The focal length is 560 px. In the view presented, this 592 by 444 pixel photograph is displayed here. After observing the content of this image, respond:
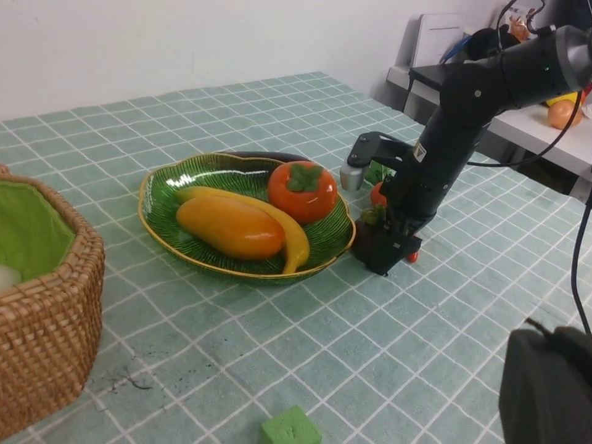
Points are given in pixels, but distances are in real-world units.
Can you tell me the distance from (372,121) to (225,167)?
0.426 m

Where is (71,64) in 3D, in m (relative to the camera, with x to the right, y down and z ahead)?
(-0.314, -0.221, 0.807)

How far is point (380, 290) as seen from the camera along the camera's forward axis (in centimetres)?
61.2

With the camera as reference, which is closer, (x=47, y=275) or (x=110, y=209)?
(x=47, y=275)

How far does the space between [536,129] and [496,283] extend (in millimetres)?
575

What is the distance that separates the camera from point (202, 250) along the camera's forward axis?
596mm

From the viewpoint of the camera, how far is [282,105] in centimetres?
101.8

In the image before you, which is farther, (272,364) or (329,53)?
(329,53)

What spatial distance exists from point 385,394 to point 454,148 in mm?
238

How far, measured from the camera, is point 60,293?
0.376 metres

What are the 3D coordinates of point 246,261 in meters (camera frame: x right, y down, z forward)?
(-0.052, 0.042, 0.592)

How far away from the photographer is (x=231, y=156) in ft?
2.311

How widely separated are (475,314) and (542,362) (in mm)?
543

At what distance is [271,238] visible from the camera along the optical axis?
0.577m

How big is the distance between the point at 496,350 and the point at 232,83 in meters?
0.688

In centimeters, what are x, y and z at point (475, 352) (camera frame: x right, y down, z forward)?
(18.3, 13.3, 55.8)

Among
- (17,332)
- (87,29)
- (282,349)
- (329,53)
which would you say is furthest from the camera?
(329,53)

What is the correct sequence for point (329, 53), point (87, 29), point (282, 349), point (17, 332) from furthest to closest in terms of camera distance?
point (329, 53) > point (87, 29) > point (282, 349) > point (17, 332)

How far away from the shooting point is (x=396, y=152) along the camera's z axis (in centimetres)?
58.6

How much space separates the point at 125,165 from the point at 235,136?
19.5 cm

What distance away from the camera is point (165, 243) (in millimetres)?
574

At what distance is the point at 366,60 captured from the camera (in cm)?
127.8

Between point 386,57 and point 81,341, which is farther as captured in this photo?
point 386,57
